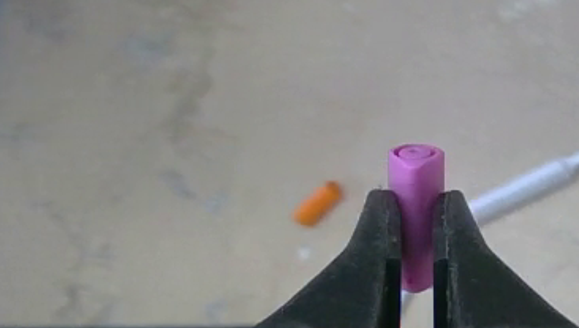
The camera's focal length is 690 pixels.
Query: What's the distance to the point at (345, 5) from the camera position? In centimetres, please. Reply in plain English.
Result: The point at (345, 5) sits about 41.7 centimeters away.
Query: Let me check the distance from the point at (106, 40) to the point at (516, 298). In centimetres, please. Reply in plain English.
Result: Roughly 53.8 centimeters in a straight line.
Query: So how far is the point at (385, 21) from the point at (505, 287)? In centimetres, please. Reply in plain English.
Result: Roughly 32.5 centimeters in a straight line.
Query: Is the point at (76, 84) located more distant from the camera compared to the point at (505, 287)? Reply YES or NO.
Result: YES.
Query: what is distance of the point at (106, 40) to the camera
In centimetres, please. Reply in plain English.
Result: Roughly 58.0 centimeters from the viewpoint.
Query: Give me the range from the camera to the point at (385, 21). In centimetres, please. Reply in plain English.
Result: Its depth is about 39.6 centimeters.
